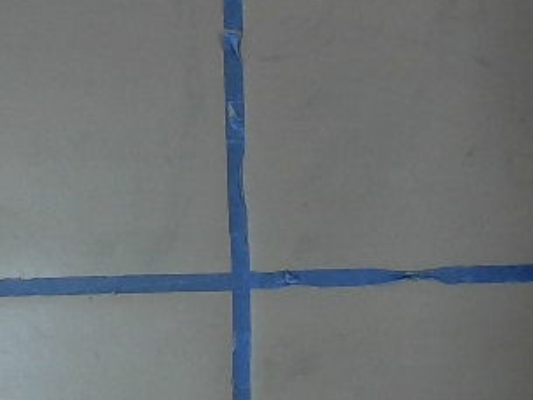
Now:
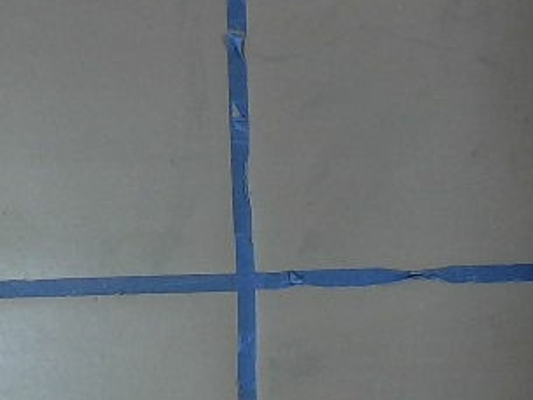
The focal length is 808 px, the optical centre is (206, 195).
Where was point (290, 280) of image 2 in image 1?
[285, 280]
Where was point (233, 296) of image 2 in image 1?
[228, 295]
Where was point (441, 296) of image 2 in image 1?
[436, 296]
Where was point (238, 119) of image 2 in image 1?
[234, 119]
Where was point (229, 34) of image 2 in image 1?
[226, 33]
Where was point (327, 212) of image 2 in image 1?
[323, 212]
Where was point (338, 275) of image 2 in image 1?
[333, 275]
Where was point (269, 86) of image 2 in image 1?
[266, 85]
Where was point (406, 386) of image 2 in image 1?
[401, 387]
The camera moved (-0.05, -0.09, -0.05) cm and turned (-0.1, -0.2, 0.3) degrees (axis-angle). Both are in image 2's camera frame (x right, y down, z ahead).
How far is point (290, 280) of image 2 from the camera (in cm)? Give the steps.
Same point in image 1: (285, 280)
Lens distortion: small
Without the rotation = (285, 280) rotated by (0.1, 0.2, -0.3) degrees = (288, 278)
Disparity in x = 288 - 290 = -2 px, too small to triangulate
Depth by eye ~ 44.4 cm
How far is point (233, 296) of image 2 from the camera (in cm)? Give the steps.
Same point in image 1: (228, 295)
Lens distortion: small
Without the rotation = (228, 295) rotated by (0.1, 0.2, -0.3) degrees = (231, 293)
Disparity in y = 293 - 296 = -3 px, too small to triangulate
Depth by eye ~ 44.6 cm
